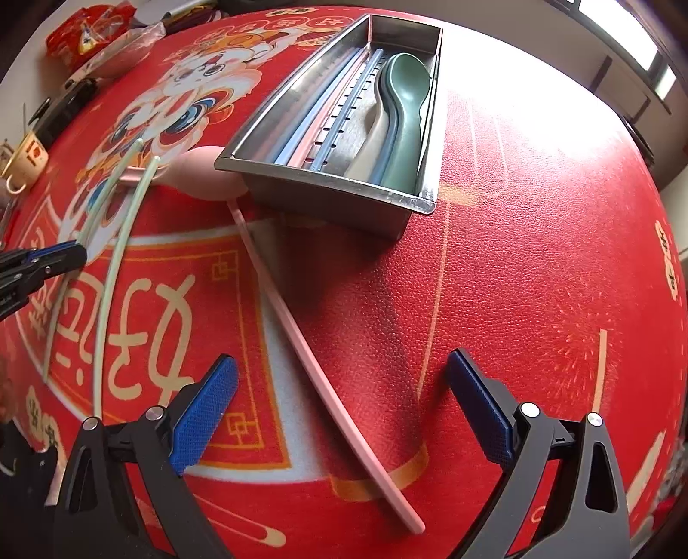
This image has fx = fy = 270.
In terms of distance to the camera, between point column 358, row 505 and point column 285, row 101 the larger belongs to point column 285, row 101.
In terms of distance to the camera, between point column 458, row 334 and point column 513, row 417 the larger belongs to point column 458, row 334.
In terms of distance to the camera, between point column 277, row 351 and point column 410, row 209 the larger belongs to point column 277, row 351.
